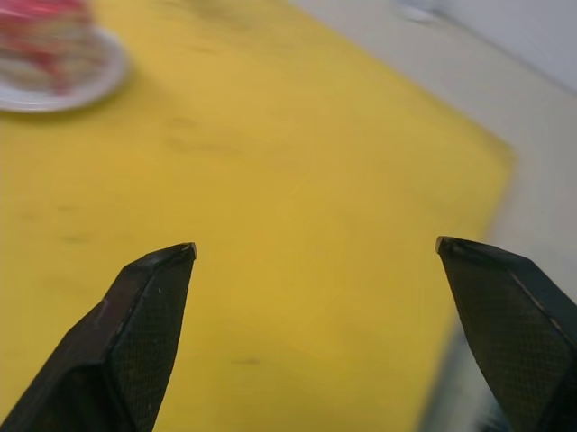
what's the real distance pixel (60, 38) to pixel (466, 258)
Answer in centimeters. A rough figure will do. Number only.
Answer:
27
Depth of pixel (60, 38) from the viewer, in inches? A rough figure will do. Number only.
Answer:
9
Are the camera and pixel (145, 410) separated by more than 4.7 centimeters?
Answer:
yes
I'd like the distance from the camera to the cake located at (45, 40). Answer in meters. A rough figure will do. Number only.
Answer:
0.23
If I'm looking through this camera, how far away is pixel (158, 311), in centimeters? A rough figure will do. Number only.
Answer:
7
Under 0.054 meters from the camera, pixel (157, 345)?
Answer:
no
